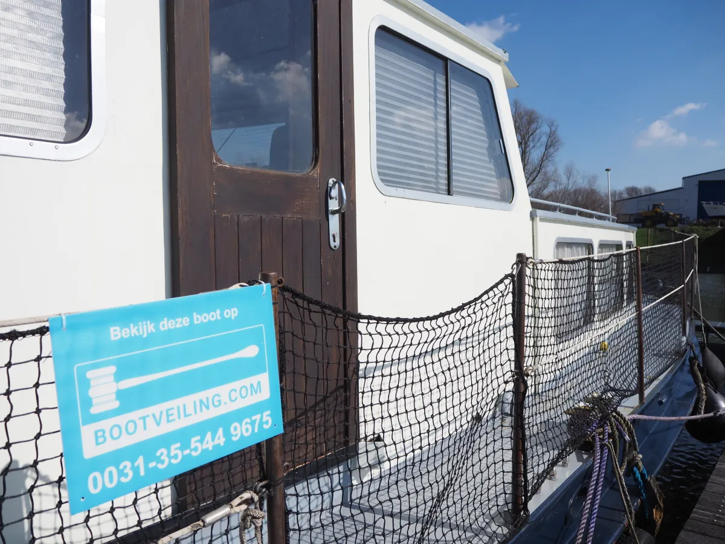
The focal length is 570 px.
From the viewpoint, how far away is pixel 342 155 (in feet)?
9.11

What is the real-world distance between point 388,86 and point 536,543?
8.16 feet

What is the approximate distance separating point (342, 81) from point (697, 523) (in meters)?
4.35

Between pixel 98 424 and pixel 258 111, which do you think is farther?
pixel 258 111

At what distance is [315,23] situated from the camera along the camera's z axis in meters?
2.68

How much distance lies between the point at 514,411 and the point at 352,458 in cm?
81

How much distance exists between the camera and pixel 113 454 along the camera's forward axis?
1.26 metres

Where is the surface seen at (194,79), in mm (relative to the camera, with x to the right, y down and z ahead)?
(-621, -710, 2117)

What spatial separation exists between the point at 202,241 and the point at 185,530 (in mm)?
1029

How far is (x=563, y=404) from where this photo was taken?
377 centimetres

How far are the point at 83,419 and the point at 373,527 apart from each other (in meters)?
1.52

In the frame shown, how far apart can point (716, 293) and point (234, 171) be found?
28.7 metres

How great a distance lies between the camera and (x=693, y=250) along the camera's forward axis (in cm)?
799

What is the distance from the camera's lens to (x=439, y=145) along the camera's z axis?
367 centimetres

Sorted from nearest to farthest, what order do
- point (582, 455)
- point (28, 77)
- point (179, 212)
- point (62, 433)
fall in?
1. point (62, 433)
2. point (28, 77)
3. point (179, 212)
4. point (582, 455)

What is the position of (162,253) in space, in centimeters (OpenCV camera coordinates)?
(-70, -6, 202)

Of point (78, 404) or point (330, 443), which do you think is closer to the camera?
point (78, 404)

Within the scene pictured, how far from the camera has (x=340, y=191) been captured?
8.93 ft

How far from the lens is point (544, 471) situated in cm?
299

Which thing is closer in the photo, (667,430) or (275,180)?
(275,180)

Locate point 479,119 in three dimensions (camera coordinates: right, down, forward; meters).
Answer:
(0.85, -1.11, 4.17)

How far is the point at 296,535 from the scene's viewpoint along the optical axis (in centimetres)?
238

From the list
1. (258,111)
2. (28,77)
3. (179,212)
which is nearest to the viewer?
(28,77)
